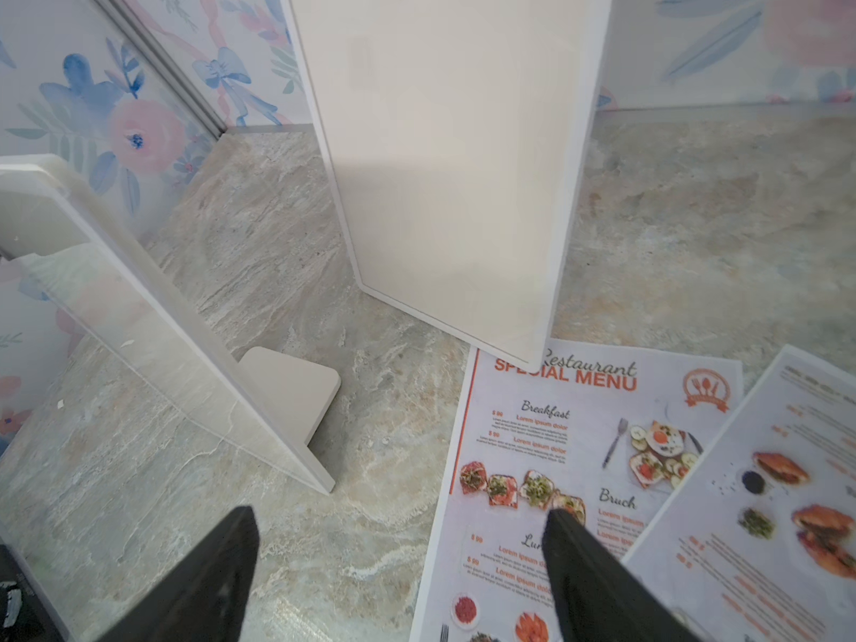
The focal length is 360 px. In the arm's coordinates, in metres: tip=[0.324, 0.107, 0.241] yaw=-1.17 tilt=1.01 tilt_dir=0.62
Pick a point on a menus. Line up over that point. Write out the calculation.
Menus: at (583, 421)
Where the gripper would land: (507, 532)
Error right in the picture ≈ 0.072 m
Error up in the picture ≈ 0.077 m
Picture right, in the arm's axes = (cos(yaw), sin(yaw)) = (cos(-1.17), sin(-1.17)) = (0.390, -0.921)
Picture up, in the arm's axes = (-sin(yaw), cos(yaw)) = (0.921, 0.390)
Move = error right × picture right + error up × picture up = 0.072 × (0.390, -0.921) + 0.077 × (0.921, 0.390) = (0.099, -0.036) m
New position = tip + move = (0.324, 0.107) + (0.099, -0.036) = (0.423, 0.071) m
Distance to move = √(0.099² + (-0.036)²) = 0.105 m
Already lined up (within 0.02 m)? 0.105 ≥ 0.02, so no
